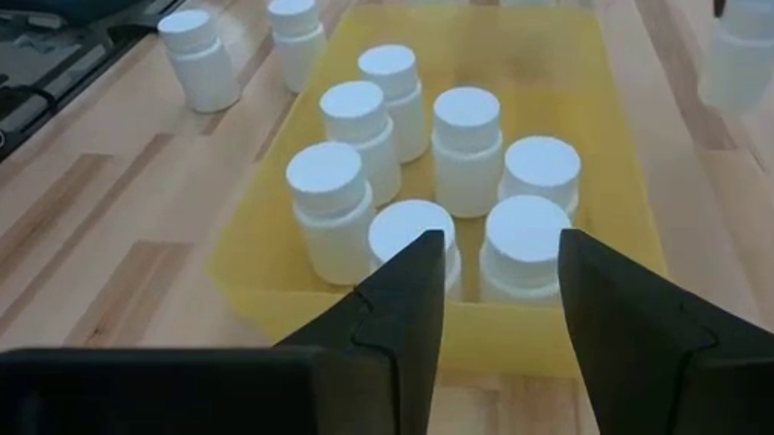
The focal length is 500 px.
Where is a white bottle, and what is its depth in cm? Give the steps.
Pixel: (187, 29)
Opposite edges: (181, 12), (219, 108)
Apparent span = sqrt((219 - 181)**2 + (108 - 12)**2) = 103 px
Actual span ~ 7.5 cm
Distance from the camera = focal length * actual span / apparent span = 500 * 7.5 / 103 = 36.4 cm
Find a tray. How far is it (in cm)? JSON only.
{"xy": [525, 52], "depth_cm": 38.8}
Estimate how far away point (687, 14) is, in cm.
49.5
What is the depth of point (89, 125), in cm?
38.5
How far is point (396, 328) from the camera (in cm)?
6.3
